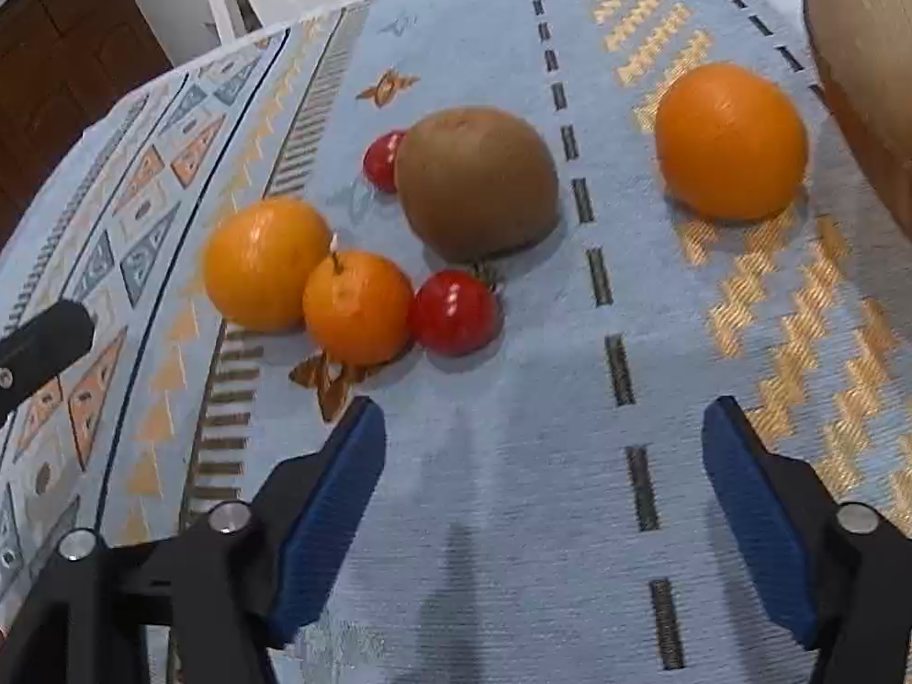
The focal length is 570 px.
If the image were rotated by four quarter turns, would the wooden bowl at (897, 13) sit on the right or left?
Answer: right
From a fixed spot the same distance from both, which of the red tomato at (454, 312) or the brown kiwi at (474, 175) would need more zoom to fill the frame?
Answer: the red tomato
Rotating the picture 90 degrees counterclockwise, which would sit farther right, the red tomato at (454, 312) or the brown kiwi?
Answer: the red tomato
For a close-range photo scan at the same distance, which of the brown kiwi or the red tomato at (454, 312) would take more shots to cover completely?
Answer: the brown kiwi
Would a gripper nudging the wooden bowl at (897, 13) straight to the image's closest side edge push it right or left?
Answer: right
